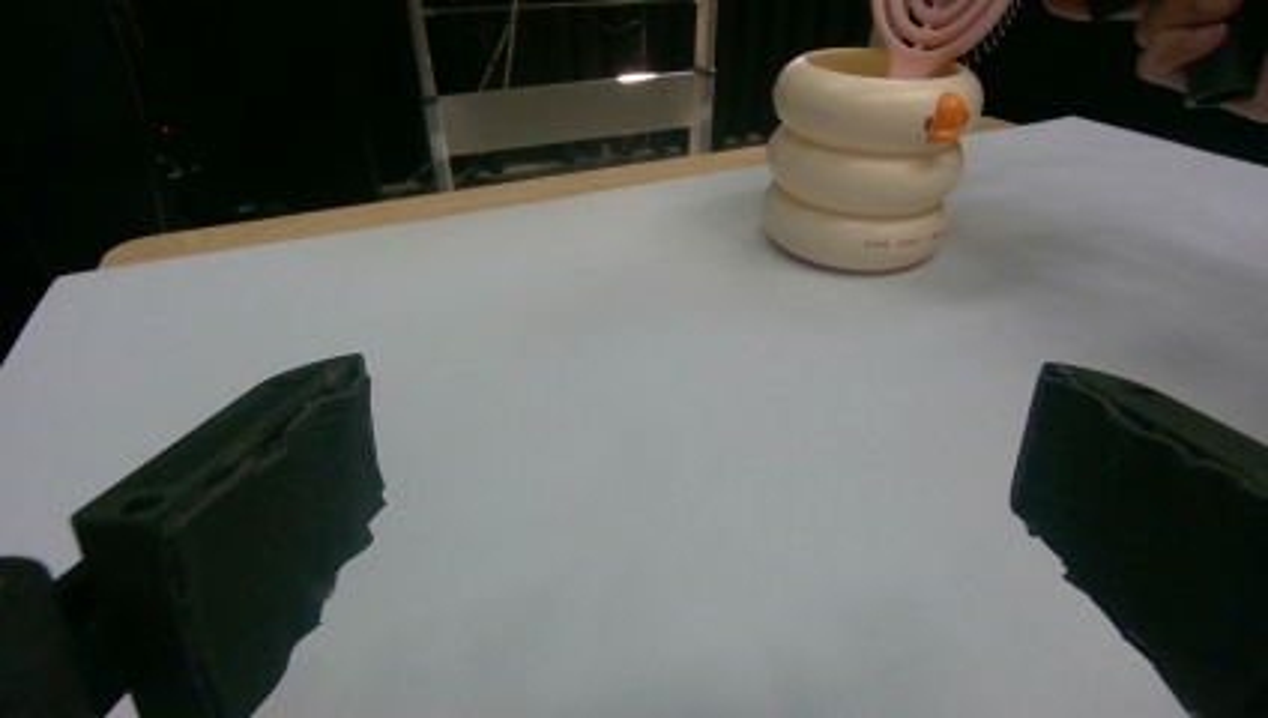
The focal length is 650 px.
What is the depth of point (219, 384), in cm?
27.3
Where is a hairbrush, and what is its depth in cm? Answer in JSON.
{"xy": [931, 31], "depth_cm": 30.6}
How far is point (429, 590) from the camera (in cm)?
19.1
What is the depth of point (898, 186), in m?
0.32
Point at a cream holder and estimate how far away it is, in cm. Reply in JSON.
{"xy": [865, 151], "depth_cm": 31.3}
